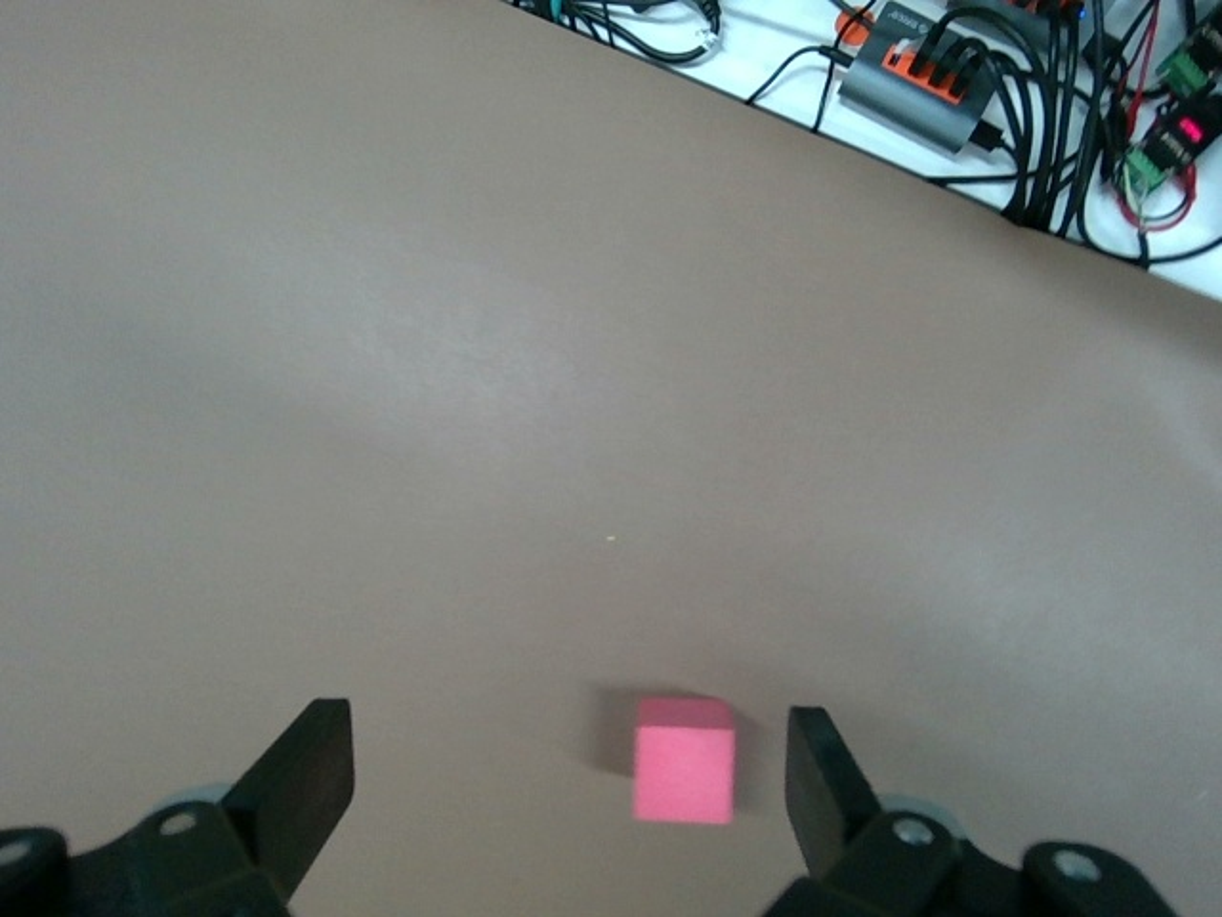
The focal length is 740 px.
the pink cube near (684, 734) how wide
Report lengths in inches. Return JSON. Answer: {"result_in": 2.3}
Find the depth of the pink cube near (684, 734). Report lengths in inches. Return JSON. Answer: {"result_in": 18.1}
